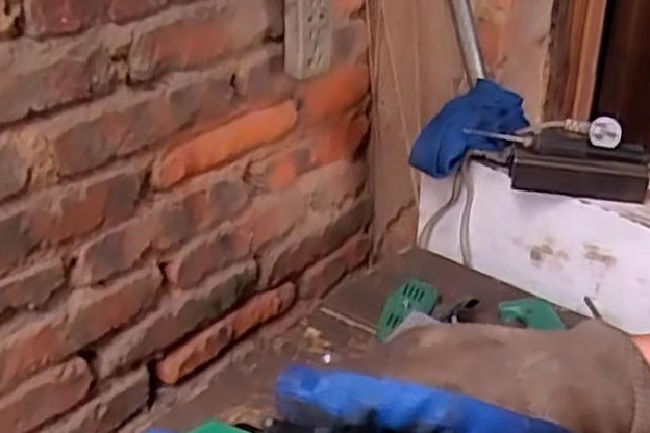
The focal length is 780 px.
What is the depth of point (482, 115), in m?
0.908
